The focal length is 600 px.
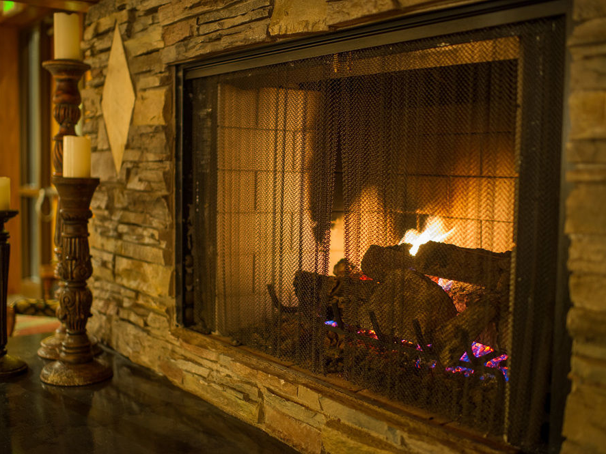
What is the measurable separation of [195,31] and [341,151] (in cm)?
91

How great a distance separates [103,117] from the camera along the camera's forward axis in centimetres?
300

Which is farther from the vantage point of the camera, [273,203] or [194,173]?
[194,173]

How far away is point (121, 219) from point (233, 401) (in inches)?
45.2

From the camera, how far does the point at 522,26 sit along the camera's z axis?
4.62 feet

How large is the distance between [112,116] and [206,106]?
0.73 metres

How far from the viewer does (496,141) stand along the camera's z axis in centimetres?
155

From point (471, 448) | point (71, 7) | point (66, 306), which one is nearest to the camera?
point (471, 448)

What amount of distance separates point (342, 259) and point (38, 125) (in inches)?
148

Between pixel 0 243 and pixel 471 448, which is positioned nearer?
pixel 471 448

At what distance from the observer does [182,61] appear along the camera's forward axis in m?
2.46

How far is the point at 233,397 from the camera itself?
2246mm

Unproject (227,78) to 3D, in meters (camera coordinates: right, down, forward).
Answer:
(-0.29, -0.57, 2.30)

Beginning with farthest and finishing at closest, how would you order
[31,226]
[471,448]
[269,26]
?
[31,226] → [269,26] → [471,448]

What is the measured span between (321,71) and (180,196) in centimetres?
95

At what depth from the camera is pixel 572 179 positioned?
1.27m

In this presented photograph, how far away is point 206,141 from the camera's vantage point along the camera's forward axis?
8.05 ft

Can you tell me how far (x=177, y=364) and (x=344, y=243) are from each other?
1.08m

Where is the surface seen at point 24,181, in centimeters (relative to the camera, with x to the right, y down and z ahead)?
(-240, -39, 519)

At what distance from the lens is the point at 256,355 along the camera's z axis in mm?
2220

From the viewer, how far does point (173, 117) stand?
2559 mm

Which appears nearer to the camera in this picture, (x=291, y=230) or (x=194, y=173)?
(x=291, y=230)

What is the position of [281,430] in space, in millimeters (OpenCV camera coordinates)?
(-75, 696, 2047)
